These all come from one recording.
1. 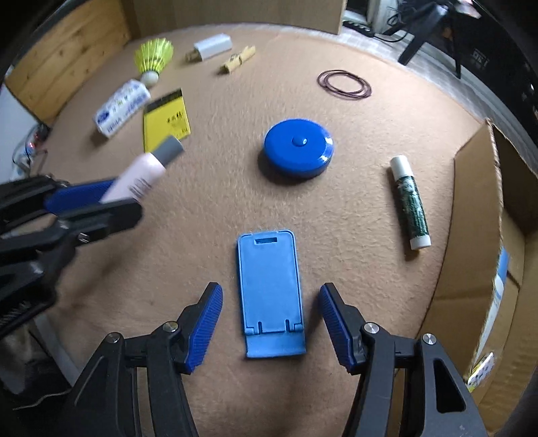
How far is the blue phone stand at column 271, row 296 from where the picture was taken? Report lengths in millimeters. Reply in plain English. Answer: Approximately 121 mm.
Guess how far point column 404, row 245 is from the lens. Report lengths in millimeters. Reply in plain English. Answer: Looks like 126 mm.
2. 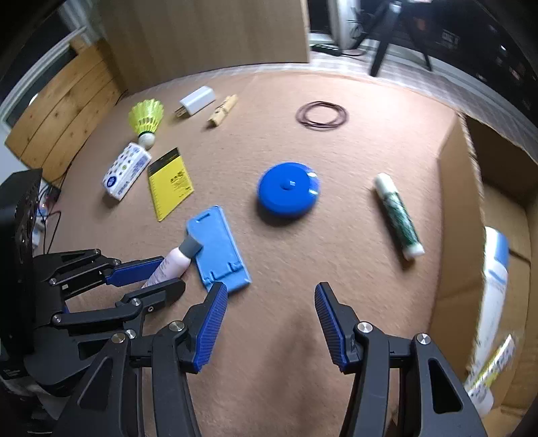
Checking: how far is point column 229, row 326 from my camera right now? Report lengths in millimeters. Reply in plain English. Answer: Looks like 145 mm.
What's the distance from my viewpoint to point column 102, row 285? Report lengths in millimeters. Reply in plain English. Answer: It's roughly 187 mm from the lens.
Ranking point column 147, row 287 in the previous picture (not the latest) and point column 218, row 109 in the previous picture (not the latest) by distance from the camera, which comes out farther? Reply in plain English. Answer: Farther: point column 218, row 109 in the previous picture (not the latest)
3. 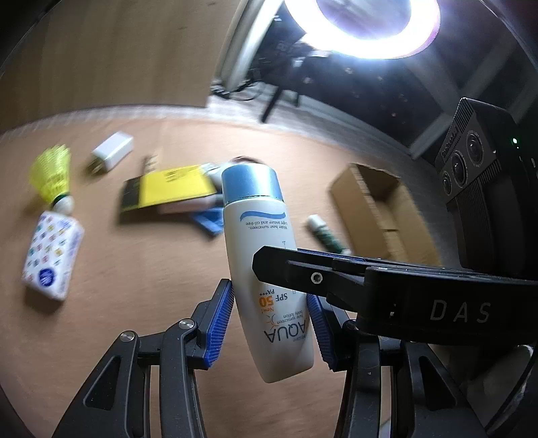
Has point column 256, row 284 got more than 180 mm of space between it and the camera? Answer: no
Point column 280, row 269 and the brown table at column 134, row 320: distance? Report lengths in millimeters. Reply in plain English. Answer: 143 mm
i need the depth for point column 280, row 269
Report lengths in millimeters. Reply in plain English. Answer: Roughly 98 mm from the viewpoint.
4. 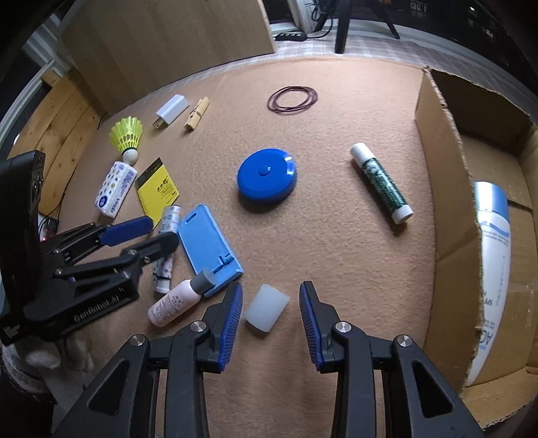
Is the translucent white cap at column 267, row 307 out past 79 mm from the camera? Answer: yes
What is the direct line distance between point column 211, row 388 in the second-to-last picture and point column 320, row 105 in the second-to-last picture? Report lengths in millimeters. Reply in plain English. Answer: 676 mm
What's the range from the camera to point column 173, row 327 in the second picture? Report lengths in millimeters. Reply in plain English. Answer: Point column 173, row 327 in the second picture sits about 73 mm away.
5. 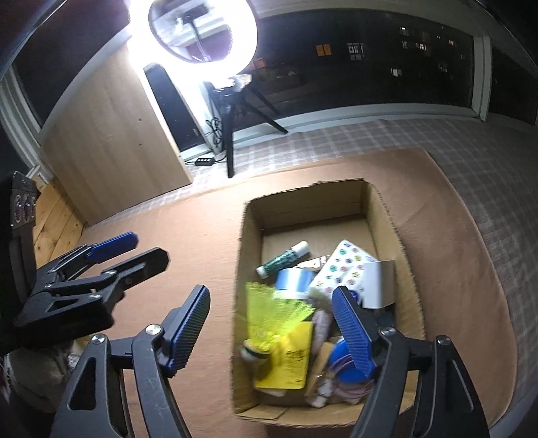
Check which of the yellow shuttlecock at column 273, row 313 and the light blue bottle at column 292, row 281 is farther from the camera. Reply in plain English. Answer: The light blue bottle is the more distant one.
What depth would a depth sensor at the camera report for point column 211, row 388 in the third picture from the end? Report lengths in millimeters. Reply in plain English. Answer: Somewhere near 136 mm.
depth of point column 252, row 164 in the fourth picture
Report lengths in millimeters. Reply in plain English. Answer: About 168 mm.
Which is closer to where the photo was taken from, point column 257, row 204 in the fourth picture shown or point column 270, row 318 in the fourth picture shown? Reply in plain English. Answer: Point column 270, row 318 in the fourth picture shown is closer to the camera.
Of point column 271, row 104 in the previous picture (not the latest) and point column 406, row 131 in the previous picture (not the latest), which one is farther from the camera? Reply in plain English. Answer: Point column 271, row 104 in the previous picture (not the latest), by depth.
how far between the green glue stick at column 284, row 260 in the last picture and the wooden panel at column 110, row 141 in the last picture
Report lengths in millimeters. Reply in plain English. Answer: Estimated: 532 mm.
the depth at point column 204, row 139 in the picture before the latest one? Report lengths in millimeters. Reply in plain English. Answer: The camera is 220 mm from point column 204, row 139 in the picture before the latest one.
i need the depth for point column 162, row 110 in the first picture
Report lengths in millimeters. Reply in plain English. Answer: Somewhere near 175 mm.
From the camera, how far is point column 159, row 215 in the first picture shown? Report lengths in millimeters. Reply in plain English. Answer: Looks like 145 mm.
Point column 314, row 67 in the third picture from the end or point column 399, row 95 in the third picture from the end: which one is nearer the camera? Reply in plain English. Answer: That's point column 314, row 67 in the third picture from the end.
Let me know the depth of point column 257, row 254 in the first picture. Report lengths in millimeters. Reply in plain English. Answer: About 128 mm from the camera.
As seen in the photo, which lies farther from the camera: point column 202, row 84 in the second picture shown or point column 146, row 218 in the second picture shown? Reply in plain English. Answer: Point column 202, row 84 in the second picture shown, I'd say.
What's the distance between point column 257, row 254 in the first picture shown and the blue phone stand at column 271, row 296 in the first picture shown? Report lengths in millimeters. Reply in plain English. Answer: Around 27 mm.
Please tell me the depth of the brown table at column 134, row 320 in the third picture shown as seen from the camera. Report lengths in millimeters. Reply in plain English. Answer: Roughly 139 mm from the viewpoint.
